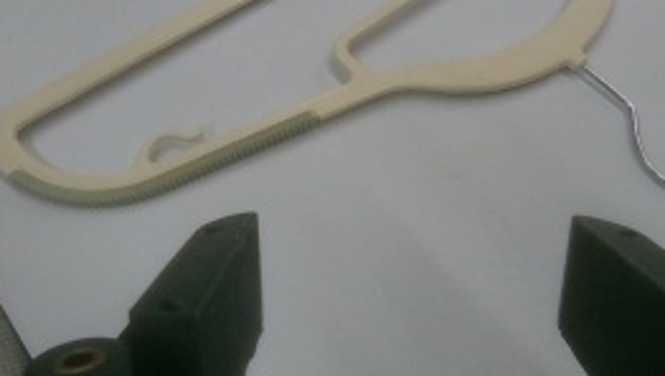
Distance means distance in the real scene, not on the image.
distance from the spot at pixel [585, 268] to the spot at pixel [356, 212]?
4.6 inches.
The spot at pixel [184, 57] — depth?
9.7 inches.
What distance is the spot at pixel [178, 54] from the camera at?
9.7 inches.
